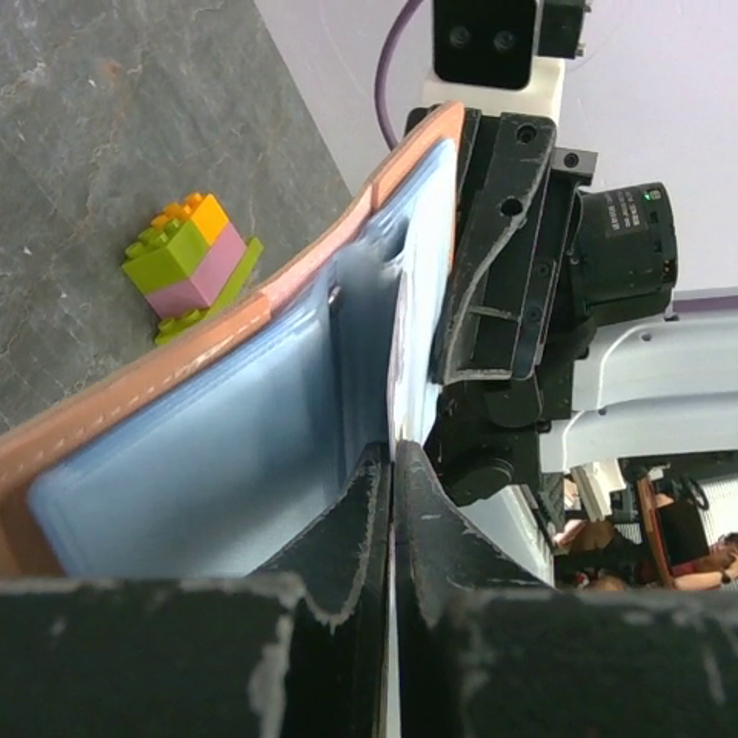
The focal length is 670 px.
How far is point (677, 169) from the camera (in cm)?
64.4
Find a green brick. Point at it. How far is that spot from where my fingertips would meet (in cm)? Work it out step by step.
Where the fingertips would meet: at (392, 454), depth ≈ 14.9 cm
Green brick: at (166, 254), depth ≈ 33.2 cm
Forward = object depth - fingertip depth = 33.2 - 14.9 = 18.3 cm
Right of the fingertips ≈ -11.6 cm
Down from the fingertips ≈ -7.7 cm
Straight-line distance = √(forward² + right² + down²) = √(18.3² + (-11.6)² + (-7.7)²) = 23.0 cm
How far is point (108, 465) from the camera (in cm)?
9.3
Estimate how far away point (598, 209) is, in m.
0.33
